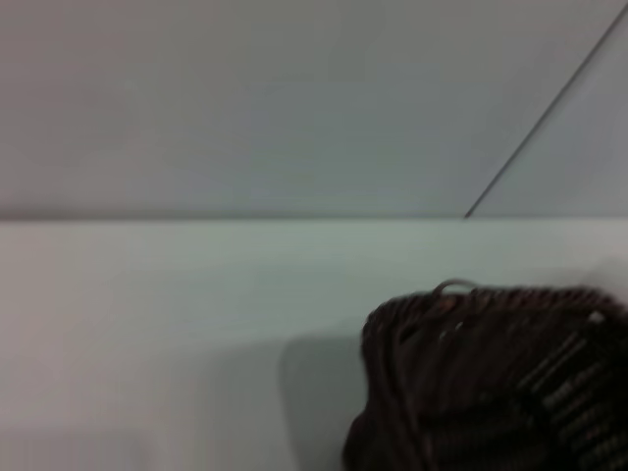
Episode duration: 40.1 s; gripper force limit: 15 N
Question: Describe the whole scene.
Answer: A dark brown woven basket sits on a plain white surface at the lower right, with something black and ridged in front of or inside it. Behind the surface is a pale grey backdrop with a thin dark diagonal line at the upper right. The image is somewhat blurry, and the left side of the surface is empty apart from soft shadows.

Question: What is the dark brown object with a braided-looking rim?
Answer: A woven basket

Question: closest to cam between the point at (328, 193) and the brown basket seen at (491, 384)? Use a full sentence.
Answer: Between the point at (328, 193) and the brown basket seen at (491, 384), the one closer to the camera is the brown basket seen at (491, 384).

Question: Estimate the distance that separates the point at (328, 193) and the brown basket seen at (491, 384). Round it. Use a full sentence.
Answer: The Euclidean distance from the point at (328, 193) to the brown basket seen at (491, 384) measures 18 cm.

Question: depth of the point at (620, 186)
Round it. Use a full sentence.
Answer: Seen from the camera, the point at (620, 186) lies at a depth of 58 cm.

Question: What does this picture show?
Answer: A blurry view of a dark brown woven basket on a white surface against a pale grey background, with a black ridged object at the lower right.

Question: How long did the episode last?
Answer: 40.1 s

